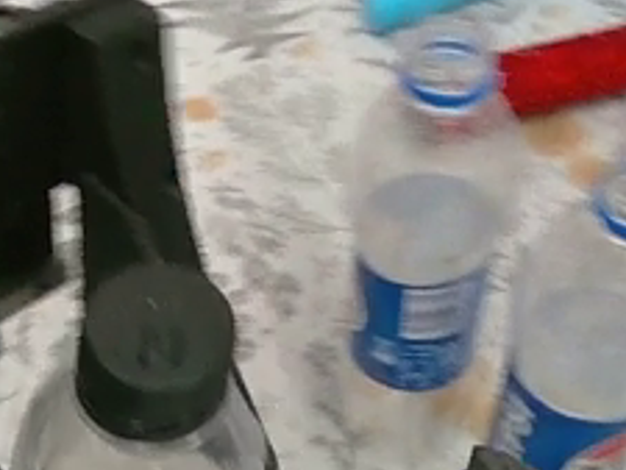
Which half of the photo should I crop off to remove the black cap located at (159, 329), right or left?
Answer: left
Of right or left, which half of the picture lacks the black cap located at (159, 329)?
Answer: right
